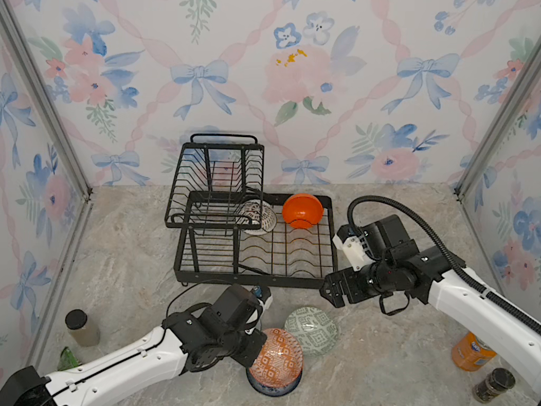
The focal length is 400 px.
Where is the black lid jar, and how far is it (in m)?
(77, 322), 0.844 m
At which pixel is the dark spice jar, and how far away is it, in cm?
(490, 387), 78.6 cm
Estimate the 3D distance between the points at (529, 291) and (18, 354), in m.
1.248
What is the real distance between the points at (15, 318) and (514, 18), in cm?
131.9
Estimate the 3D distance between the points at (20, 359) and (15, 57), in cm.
70.0
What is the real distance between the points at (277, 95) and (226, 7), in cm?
24.5
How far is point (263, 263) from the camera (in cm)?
104.5
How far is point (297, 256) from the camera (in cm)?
107.2
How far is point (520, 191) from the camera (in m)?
1.021
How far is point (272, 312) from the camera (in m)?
0.969
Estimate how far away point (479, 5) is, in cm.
85.9
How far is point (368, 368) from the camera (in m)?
0.885
